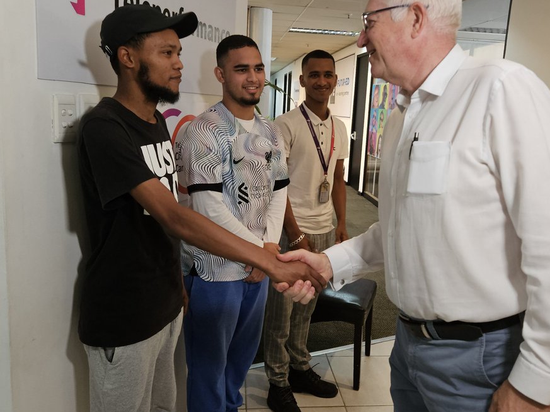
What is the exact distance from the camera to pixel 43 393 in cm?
147

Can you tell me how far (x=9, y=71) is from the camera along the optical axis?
1211 mm

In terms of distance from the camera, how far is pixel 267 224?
83.3 inches

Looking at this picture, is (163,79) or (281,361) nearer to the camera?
(163,79)

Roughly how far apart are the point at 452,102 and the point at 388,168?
0.26 meters

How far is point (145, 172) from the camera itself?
1.39m

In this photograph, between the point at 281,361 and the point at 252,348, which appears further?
the point at 281,361

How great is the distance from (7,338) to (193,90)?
4.32ft

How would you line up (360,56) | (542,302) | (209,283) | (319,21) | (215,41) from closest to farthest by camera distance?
(542,302), (209,283), (215,41), (319,21), (360,56)

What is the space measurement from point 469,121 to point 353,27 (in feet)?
24.2

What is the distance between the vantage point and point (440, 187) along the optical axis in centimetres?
104

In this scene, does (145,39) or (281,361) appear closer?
(145,39)

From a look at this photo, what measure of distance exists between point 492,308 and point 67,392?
131 centimetres

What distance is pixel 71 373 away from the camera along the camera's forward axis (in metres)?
1.60

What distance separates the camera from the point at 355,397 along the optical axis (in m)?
2.82

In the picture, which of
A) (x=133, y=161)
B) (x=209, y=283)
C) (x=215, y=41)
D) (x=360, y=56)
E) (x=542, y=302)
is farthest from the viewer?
(x=360, y=56)

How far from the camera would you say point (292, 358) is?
288 centimetres

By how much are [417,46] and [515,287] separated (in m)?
0.62

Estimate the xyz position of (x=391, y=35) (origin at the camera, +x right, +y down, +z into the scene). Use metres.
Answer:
(0.30, -0.43, 1.16)

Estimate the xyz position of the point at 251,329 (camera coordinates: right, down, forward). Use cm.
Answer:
(-10, 55, 219)

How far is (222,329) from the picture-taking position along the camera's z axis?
78.7 inches

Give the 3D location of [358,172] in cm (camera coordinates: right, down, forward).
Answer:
(175, -70, 975)

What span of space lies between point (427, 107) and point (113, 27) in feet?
3.16
